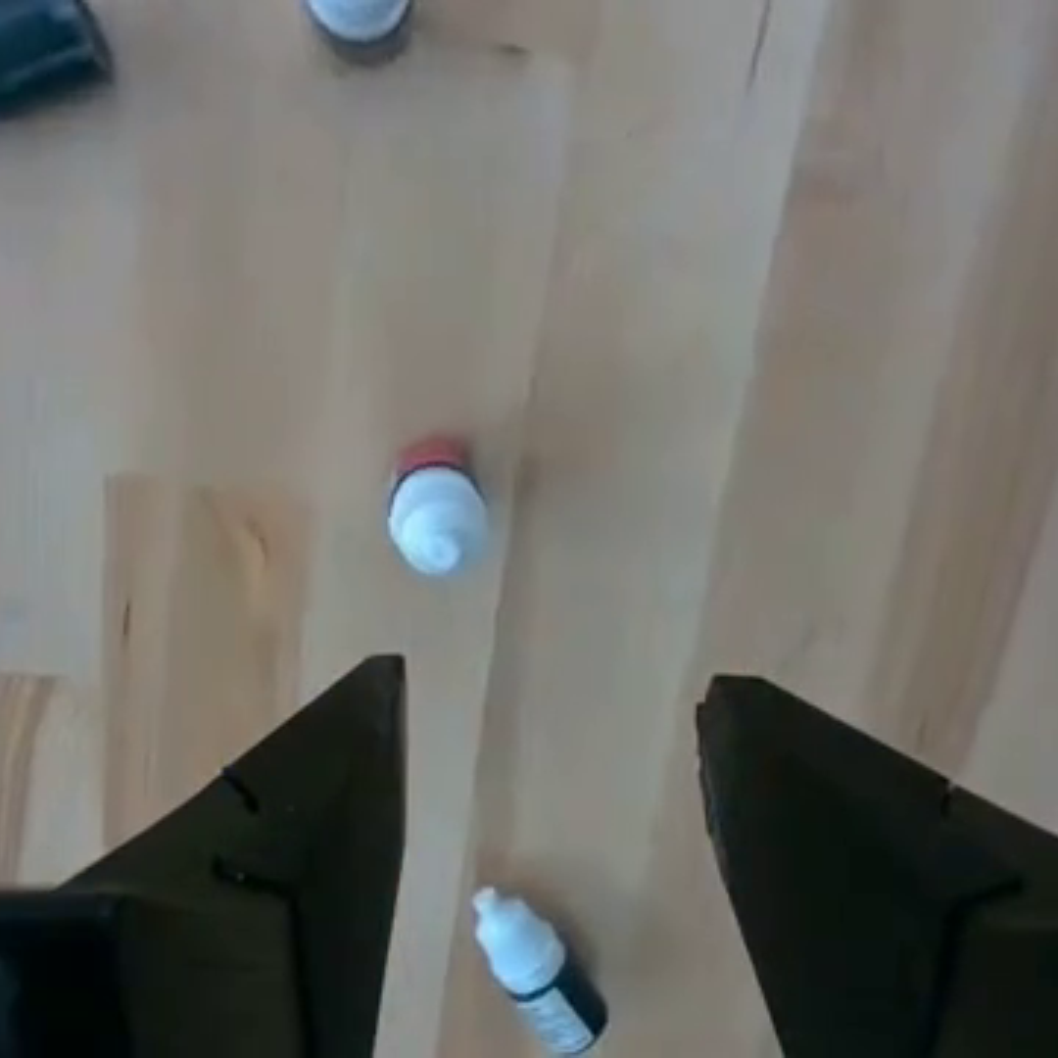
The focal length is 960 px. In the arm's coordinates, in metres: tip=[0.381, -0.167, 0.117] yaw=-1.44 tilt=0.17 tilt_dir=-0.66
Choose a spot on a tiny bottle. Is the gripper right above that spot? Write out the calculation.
Tiny bottle: at (442, 515)
Going straight down, the gripper lands at: (492, 561)
Gap right in the image ~ -0.009 m
Gap up in the image ~ 0.009 m
Image right, in the arm's axes = (cos(yaw), sin(yaw)) = (cos(-1.44), sin(-1.44)) = (0.130, -0.991)
Image up, in the arm's axes = (-sin(yaw), cos(yaw)) = (0.991, 0.130)
Move = gap right * image right + gap up * image up = -0.009 * (0.130, -0.991) + 0.009 * (0.991, 0.130) = (0.008, 0.010) m
New position = tip + move = (0.381, -0.167) + (0.008, 0.010) = (0.389, -0.157) m
Distance to move = sqrt(0.008**2 + 0.010**2) = 0.013 m
Lined up (within 0.02 m)? 0.013 < 0.02, so yes
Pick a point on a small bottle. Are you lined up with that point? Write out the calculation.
Small bottle: at (545, 983)
Going straight down, the gripper lands at: (492, 561)
Gap right in the image ~ 0.016 m
Gap up in the image ~ -0.113 m
Image right, in the arm's axes = (cos(yaw), sin(yaw)) = (cos(-1.44), sin(-1.44)) = (0.130, -0.991)
Image up, in the arm's axes = (-sin(yaw), cos(yaw)) = (0.991, 0.130)
Move = gap right * image right + gap up * image up = 0.016 * (0.130, -0.991) + (-0.113) * (0.991, 0.130) = (-0.110, -0.031) m
New position = tip + move = (0.381, -0.167) + (-0.110, -0.031) = (0.271, -0.198) m
Distance to move = sqrt((-0.110)**2 + (-0.031)**2) = 0.114 m
Lined up (within 0.02 m)? 0.114 >= 0.02, so no
